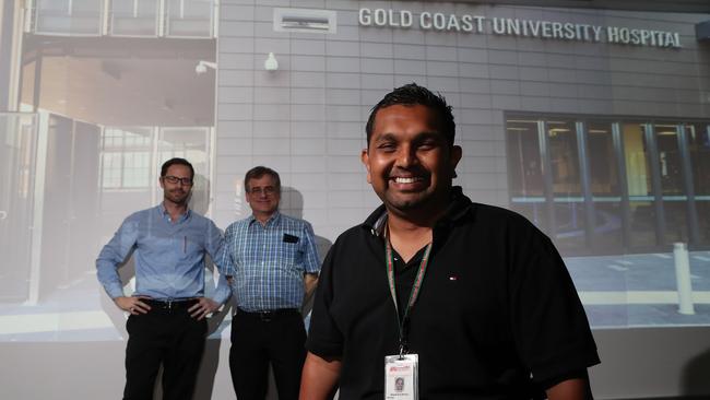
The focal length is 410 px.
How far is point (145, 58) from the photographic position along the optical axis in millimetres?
2852

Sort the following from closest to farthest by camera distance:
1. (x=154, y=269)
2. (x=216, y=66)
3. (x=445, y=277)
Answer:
1. (x=445, y=277)
2. (x=154, y=269)
3. (x=216, y=66)

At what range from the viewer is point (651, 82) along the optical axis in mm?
3369

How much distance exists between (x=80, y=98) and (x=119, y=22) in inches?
23.4

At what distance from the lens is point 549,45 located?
10.7 ft

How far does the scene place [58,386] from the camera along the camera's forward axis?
8.36ft

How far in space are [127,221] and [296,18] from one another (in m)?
1.79

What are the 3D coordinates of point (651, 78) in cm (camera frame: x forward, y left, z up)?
(337, -242, 99)

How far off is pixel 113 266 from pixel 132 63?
4.54ft

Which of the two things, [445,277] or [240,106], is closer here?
[445,277]

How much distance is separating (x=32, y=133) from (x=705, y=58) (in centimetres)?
515

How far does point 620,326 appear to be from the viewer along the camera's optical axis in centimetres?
300

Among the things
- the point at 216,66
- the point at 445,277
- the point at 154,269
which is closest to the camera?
the point at 445,277

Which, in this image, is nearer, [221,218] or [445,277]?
[445,277]

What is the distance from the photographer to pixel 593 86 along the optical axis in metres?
3.26

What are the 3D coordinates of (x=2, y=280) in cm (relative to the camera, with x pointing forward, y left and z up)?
(262, 223, -51)

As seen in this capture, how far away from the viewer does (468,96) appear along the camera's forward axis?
10.3 ft

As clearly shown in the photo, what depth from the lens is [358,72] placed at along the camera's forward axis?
3020mm

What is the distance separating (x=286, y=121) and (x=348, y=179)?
598 millimetres

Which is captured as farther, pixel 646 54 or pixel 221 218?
pixel 646 54

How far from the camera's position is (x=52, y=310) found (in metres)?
2.63

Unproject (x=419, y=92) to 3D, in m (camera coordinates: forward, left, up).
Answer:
(0.87, -0.14, 0.23)

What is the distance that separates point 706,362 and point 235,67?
13.2ft
